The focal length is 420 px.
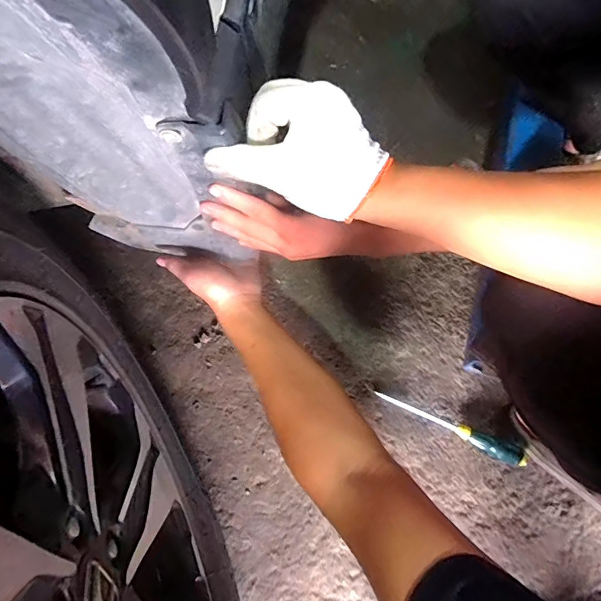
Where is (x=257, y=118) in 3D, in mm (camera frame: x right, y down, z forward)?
(-32, -134, 307)

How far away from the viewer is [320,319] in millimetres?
744

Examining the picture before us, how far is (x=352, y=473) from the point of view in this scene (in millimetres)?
382

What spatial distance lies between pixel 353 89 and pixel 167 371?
77.2 cm

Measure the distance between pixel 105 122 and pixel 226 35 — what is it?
0.384 feet

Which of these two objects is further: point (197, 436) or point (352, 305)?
point (352, 305)

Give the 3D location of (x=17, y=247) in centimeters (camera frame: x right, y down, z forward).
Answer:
(-22.2, -4.1, 32.7)

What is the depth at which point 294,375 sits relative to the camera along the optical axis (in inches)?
17.62

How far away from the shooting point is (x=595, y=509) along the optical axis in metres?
0.626

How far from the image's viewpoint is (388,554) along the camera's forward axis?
313mm

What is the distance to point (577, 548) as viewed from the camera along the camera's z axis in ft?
2.014

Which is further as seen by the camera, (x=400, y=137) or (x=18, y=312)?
(x=400, y=137)

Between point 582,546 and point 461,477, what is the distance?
18.8 cm

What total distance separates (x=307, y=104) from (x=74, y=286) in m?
0.295

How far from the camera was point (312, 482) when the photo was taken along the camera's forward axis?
1.285ft

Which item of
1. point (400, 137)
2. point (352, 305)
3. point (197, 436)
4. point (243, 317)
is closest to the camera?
point (243, 317)

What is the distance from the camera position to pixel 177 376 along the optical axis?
711 mm

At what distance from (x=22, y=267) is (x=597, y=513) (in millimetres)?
802

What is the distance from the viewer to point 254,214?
39.4 centimetres

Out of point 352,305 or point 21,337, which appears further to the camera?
point 352,305

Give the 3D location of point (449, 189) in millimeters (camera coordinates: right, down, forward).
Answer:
(112, -83, 311)

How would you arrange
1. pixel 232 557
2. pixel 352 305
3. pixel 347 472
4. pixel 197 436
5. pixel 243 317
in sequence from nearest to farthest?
1. pixel 347 472
2. pixel 243 317
3. pixel 232 557
4. pixel 197 436
5. pixel 352 305

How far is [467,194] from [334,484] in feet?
0.893
